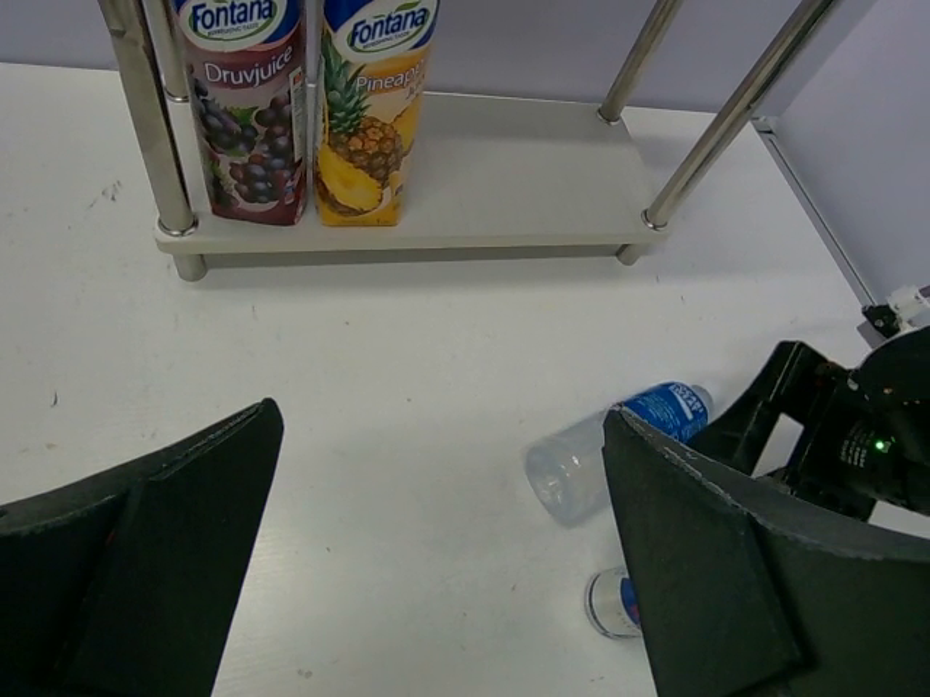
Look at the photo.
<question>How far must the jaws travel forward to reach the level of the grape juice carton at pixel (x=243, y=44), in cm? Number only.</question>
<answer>26.9</answer>
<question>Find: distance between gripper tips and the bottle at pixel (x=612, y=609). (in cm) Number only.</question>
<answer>36.8</answer>
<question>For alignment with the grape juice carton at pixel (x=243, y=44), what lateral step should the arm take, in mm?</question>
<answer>left 128</answer>
